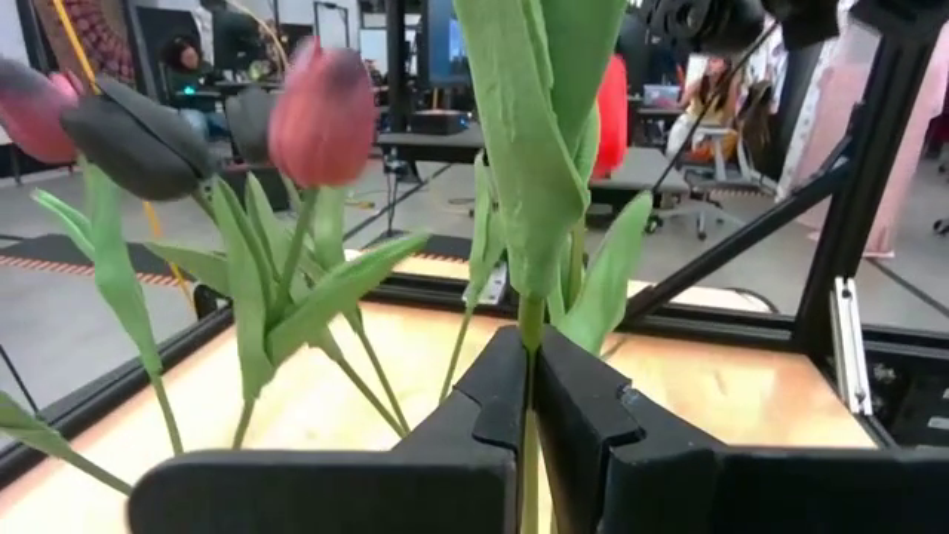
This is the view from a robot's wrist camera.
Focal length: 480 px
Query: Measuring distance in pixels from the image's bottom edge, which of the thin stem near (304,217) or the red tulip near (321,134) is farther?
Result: The red tulip
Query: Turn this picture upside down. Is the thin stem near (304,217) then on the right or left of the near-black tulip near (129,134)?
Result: Left
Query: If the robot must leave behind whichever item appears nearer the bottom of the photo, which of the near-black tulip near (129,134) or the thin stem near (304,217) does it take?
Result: The near-black tulip
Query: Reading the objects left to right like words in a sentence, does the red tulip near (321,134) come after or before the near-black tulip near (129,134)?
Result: After
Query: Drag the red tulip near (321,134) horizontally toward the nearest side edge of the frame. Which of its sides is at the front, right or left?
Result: Left
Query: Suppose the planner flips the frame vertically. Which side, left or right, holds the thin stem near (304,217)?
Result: Left
